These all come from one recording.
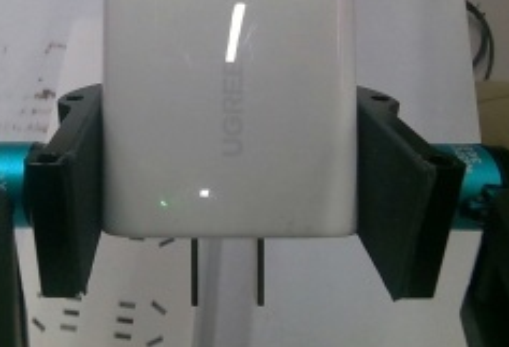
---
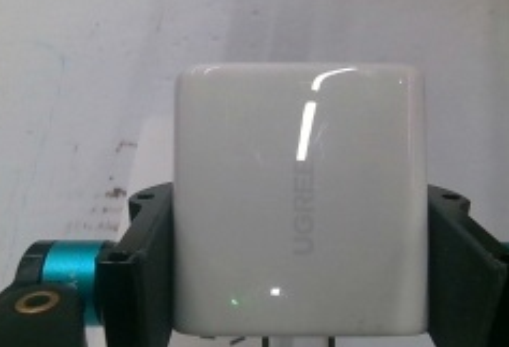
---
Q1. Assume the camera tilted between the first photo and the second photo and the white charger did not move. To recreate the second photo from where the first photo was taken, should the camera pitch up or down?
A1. up

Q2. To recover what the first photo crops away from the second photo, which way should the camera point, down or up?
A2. up

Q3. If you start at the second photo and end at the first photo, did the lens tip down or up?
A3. down

